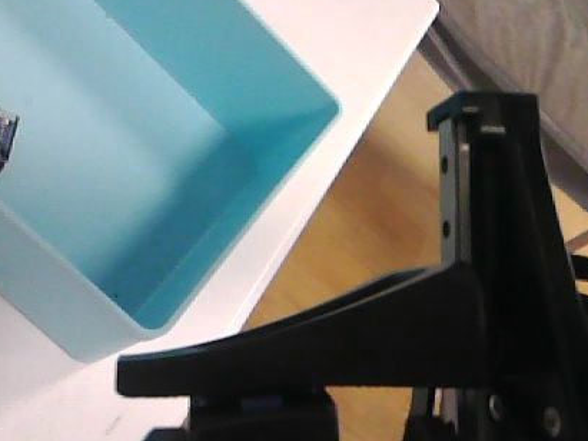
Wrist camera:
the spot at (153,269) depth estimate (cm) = 48
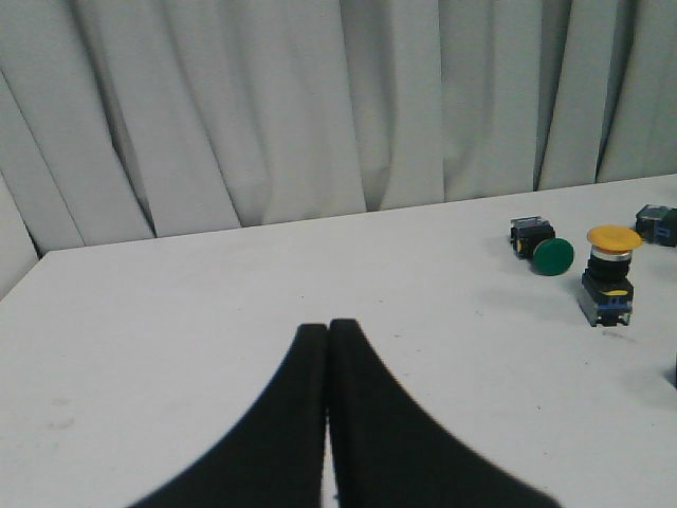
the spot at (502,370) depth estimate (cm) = 42
